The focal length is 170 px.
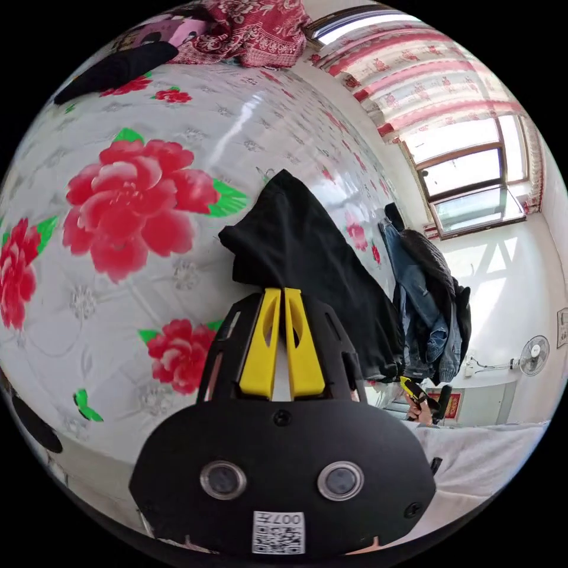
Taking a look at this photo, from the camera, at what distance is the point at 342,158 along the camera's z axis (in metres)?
0.592

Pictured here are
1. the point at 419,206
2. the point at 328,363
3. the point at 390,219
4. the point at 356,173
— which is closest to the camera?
the point at 328,363

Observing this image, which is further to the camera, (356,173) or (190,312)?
(356,173)

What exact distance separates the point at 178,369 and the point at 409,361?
808 mm

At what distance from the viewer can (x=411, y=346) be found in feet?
2.047

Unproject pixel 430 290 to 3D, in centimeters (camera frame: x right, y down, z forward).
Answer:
(73.0, 0.4, 64.9)

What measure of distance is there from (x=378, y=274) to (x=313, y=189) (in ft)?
1.229

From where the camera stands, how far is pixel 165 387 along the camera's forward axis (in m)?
0.119

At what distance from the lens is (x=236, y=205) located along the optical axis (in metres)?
0.207

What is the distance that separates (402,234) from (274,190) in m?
0.810

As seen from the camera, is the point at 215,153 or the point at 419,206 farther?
the point at 419,206

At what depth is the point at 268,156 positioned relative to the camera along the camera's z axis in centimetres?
26.9

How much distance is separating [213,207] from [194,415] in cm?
21.1

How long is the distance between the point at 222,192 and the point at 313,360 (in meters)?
0.227

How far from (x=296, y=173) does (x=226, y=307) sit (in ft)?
1.068

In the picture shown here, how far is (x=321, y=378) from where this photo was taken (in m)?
0.063

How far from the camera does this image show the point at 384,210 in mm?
893

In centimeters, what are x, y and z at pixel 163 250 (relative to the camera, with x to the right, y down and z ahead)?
(-12.6, -4.0, 14.1)

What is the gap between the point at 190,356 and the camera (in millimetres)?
143

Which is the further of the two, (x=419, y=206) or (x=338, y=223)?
(x=419, y=206)

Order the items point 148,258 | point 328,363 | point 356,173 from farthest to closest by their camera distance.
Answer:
point 356,173 > point 148,258 > point 328,363

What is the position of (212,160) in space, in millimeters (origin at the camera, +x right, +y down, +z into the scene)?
(-108, -189, 186)

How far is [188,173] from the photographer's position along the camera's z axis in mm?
162
